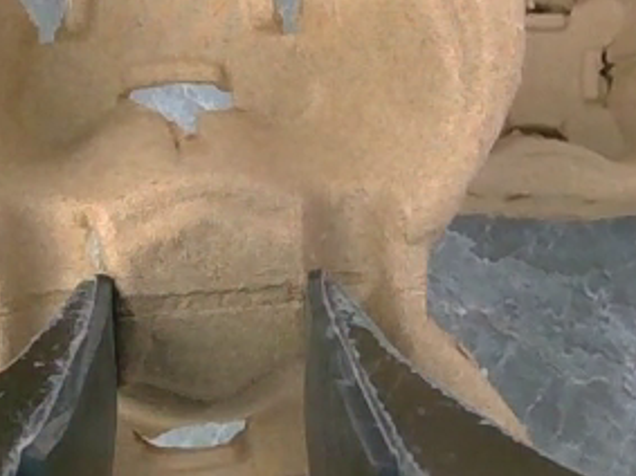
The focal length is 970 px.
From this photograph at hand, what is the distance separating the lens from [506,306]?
36.0 cm

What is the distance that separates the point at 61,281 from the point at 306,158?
0.04 metres

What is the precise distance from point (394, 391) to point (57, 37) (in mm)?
101

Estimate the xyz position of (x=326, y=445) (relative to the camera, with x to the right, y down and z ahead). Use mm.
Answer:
(1, 23, 110)

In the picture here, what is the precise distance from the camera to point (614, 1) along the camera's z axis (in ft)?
1.10

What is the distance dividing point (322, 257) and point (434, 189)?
0.067 feet

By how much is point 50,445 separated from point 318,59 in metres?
0.11

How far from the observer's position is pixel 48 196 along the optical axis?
0.481ft

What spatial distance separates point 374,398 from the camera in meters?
0.10

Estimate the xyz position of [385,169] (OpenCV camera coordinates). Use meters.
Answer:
(0.010, -0.011, 0.156)

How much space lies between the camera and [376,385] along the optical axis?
0.10 meters

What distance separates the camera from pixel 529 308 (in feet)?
1.18

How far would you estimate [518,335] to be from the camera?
1.175ft

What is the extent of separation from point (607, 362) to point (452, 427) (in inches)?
10.99

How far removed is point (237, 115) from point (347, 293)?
43mm

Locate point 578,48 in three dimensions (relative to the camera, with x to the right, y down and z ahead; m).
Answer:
(0.088, -0.065, 0.338)

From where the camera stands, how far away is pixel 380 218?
0.15 m

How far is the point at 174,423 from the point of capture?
15.6cm
